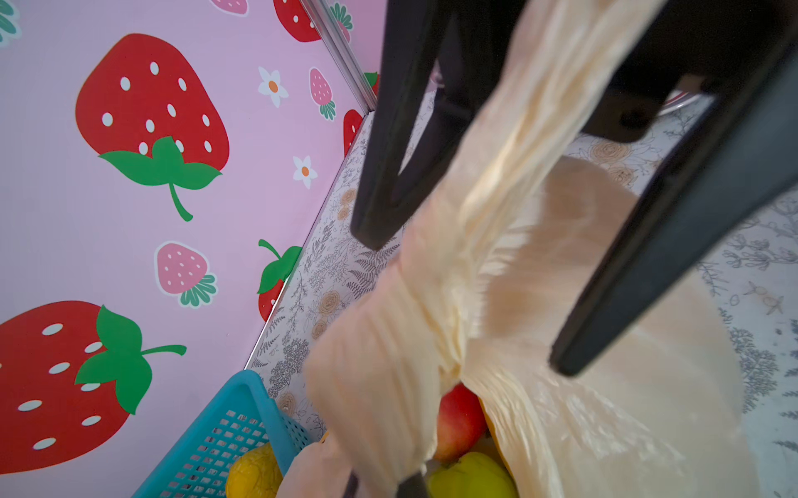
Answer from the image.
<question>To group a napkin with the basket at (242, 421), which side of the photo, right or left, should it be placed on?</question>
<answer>Left</answer>
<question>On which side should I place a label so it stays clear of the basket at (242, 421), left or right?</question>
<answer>Right</answer>
